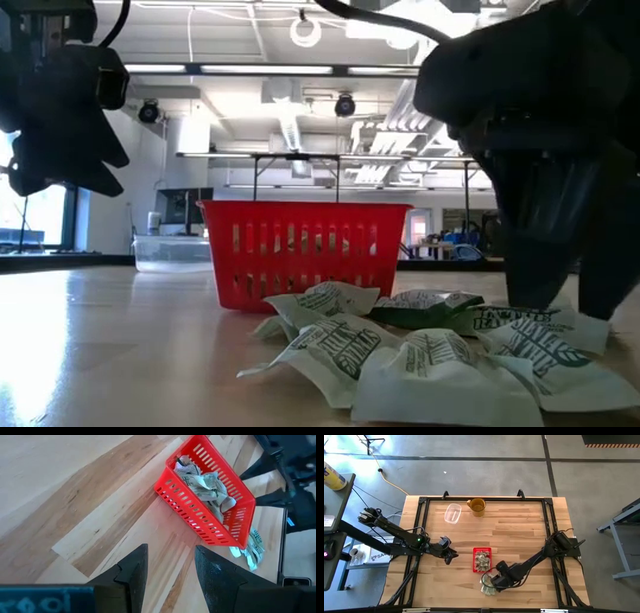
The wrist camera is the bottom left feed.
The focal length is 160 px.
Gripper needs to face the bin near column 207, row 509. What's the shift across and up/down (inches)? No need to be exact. Shift 2 inches right and 0 inches up.
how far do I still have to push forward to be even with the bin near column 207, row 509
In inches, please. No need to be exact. About 3 inches, forward only.
